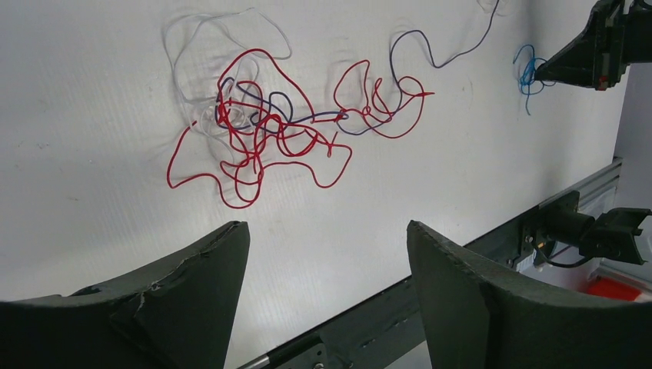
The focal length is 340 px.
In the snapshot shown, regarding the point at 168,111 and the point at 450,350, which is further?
the point at 168,111

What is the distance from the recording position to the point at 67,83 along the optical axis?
23.1 centimetres

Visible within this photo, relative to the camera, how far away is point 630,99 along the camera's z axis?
698 millimetres

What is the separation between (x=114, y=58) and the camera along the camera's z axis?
24.0 centimetres

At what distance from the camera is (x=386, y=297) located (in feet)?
1.501

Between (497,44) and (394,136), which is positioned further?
(497,44)

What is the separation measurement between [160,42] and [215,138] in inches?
3.29

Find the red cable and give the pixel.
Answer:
(261, 138)

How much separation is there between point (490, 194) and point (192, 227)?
17.14 inches

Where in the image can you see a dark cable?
(455,56)

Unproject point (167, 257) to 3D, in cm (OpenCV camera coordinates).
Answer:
(-4.7, 2.2, 9.8)

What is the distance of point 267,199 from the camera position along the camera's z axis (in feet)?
1.084

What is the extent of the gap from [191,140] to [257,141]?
5.7cm

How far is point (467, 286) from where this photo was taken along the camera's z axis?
0.083 metres

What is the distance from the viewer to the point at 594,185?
71.0cm

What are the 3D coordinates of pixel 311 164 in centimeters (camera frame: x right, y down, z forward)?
(-1.7, -2.0, 34.5)

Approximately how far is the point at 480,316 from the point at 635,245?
598 millimetres

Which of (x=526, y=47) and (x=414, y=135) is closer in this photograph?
(x=414, y=135)

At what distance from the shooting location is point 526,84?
0.495 metres
